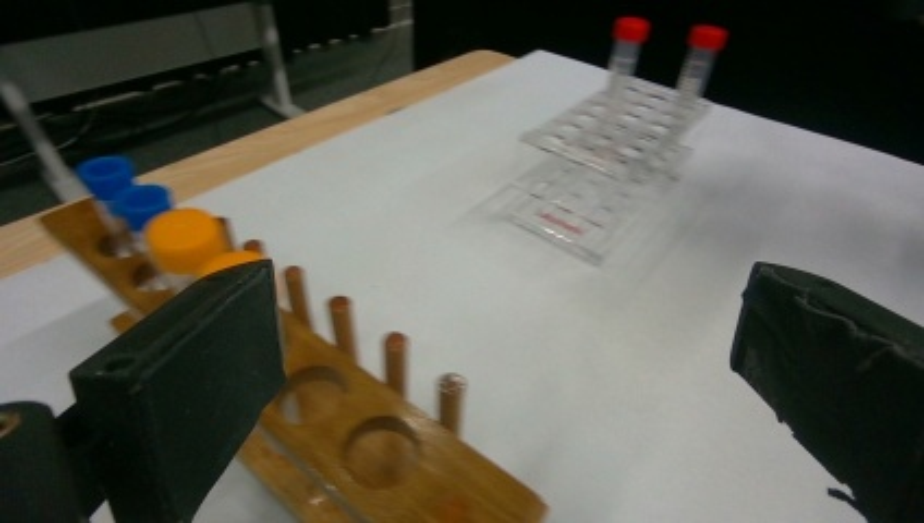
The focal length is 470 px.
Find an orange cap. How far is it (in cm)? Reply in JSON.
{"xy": [184, 234], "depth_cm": 14.7}
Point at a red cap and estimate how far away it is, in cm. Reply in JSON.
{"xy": [630, 27], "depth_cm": 33.8}
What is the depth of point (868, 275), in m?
0.337
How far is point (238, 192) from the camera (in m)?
0.375
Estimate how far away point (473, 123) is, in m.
0.484
